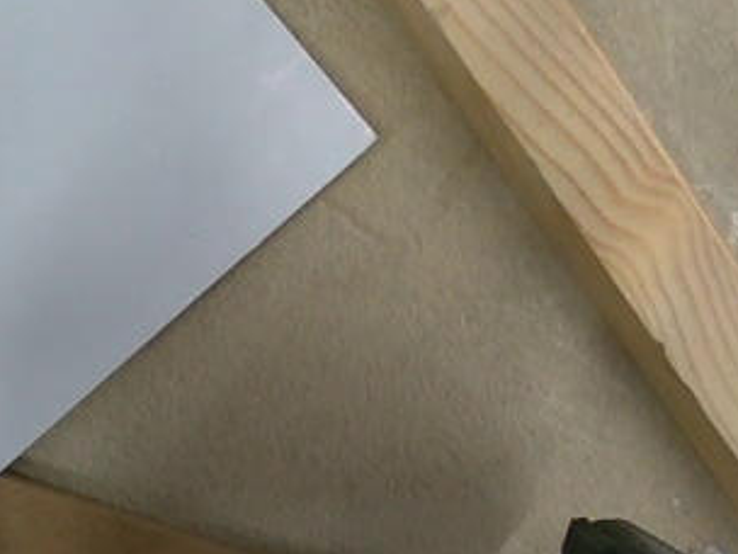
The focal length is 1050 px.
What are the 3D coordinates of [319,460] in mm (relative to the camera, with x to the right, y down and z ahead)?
(-8, 28, 158)

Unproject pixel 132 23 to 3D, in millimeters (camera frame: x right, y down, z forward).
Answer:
(-32, -34, 142)

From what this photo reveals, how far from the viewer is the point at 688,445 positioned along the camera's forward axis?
0.168 meters

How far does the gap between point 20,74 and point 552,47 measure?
0.071 meters

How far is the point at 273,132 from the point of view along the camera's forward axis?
0.147 metres

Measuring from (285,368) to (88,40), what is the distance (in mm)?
53

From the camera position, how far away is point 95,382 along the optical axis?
14.9 cm

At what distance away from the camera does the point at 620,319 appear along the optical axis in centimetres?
15.3

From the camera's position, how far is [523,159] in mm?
143

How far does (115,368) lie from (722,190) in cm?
9.4

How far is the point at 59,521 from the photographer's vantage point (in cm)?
14.9

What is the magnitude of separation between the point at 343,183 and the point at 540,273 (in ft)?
0.108

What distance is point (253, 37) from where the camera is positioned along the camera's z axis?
0.475 ft

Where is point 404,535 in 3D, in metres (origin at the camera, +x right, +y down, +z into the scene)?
(0.005, 0.041, 0.162)

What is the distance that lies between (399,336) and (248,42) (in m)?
0.047

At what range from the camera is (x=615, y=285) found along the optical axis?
0.143 metres

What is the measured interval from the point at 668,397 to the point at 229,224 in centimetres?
7.1

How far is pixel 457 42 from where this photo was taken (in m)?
0.137
